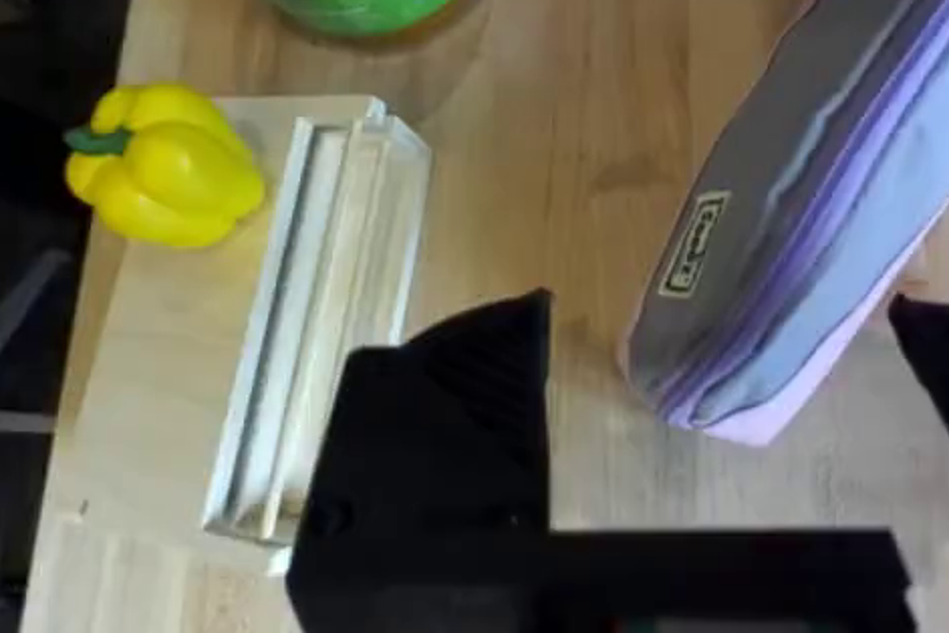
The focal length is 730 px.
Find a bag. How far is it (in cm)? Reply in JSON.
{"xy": [841, 148], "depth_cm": 20.5}
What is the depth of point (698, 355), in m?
0.230
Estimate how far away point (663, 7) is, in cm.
34.5
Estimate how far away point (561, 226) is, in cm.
33.3
